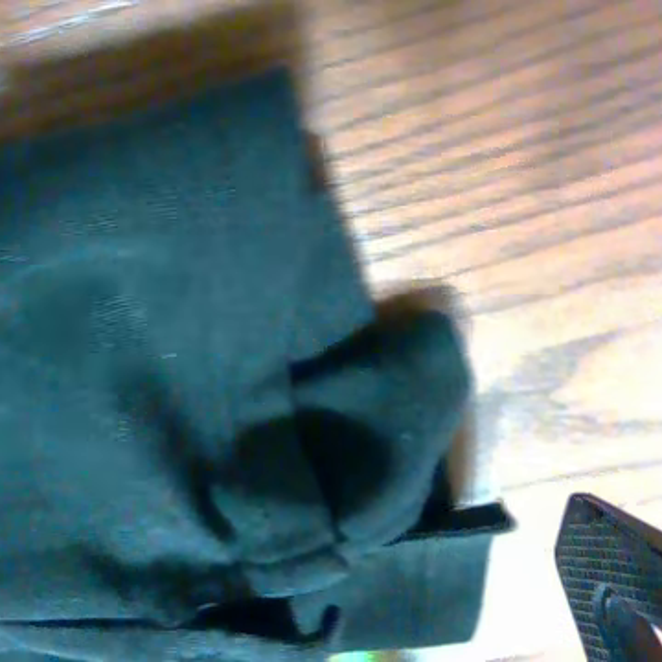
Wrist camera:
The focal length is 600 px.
What's the depth of the dark fabric near (x=46, y=331) in this frame? Reply in plain English. -> Along the camera's viewing axis, the dark fabric near (x=46, y=331) is 13.4 cm out.
Is the dark fabric near (x=46, y=331) left or right of the gripper, and by how much? Reply in plain English. -> Taken left-right from the claw, the dark fabric near (x=46, y=331) is located 4.8 cm left.
